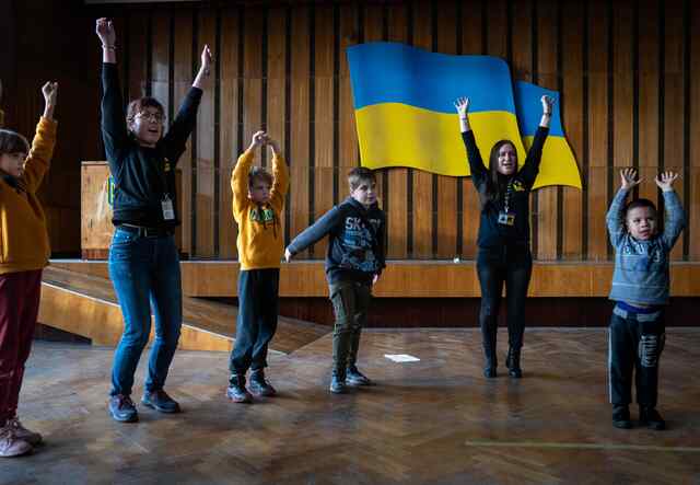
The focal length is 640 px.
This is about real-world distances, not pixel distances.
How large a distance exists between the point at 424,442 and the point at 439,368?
1574mm

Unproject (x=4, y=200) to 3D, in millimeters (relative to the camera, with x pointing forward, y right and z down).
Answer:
(2182, -1177, -142)

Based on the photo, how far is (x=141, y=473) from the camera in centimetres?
199

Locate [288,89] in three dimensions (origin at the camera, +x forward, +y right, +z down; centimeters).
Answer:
(739, -71, -177)

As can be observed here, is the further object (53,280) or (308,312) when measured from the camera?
(308,312)

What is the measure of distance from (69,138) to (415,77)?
3908mm

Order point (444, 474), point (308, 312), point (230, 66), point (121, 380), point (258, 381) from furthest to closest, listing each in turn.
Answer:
point (230, 66) > point (308, 312) > point (258, 381) > point (121, 380) > point (444, 474)

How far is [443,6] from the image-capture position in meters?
7.26

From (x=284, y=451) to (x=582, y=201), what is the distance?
577 cm

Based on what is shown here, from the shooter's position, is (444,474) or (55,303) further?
(55,303)

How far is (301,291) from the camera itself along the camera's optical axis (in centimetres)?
611

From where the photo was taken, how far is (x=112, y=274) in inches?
100

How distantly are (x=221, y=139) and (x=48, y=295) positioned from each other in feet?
10.4

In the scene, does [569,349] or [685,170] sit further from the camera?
[685,170]

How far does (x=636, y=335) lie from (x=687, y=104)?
5508 millimetres

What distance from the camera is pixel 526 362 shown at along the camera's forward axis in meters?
4.06

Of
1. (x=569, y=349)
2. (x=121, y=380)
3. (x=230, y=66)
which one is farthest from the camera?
(x=230, y=66)

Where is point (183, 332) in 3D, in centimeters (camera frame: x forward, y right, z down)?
(462, -121, 65)

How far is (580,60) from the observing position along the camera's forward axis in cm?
714

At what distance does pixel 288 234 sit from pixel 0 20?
353 cm

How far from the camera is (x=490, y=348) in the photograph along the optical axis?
3.55 m

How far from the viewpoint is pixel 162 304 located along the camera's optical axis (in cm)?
266

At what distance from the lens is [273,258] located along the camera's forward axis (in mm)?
3057
